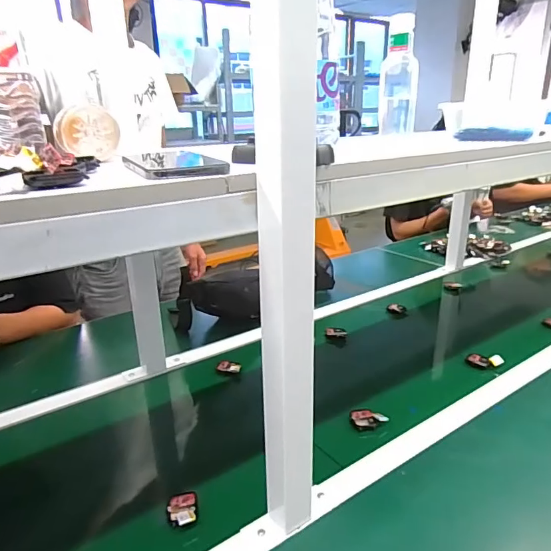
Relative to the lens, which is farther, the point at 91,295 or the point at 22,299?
the point at 91,295

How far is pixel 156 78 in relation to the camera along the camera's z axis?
3.850 ft

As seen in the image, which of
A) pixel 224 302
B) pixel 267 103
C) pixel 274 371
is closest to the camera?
pixel 267 103

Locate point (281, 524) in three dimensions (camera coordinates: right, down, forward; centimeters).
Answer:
(0.7, 29.5, 52.8)

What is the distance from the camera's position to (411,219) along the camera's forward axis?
6.043 feet

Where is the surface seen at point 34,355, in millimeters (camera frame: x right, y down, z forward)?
(-538, 179, 992)

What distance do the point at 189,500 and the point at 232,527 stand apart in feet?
0.217

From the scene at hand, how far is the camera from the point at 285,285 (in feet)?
1.377

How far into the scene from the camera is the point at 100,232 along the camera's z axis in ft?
1.164

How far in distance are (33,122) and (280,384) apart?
424mm

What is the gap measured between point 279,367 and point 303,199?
169 mm

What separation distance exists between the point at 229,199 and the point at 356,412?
457 millimetres

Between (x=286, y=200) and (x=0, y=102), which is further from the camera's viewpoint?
(x=0, y=102)

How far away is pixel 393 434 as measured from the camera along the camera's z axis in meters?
0.677

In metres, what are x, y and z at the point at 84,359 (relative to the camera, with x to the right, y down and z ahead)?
(-0.485, 0.215, 1.133)

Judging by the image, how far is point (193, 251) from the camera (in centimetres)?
137.5

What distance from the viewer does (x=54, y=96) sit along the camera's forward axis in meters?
0.917

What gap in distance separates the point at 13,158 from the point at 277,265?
0.770 feet

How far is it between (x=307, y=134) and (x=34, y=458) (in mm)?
700

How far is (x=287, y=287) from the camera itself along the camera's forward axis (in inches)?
16.57

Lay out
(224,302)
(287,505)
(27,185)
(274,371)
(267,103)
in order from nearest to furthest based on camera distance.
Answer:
(27,185), (267,103), (274,371), (287,505), (224,302)

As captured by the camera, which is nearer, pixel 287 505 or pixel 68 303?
pixel 287 505

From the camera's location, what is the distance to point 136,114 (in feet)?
3.542
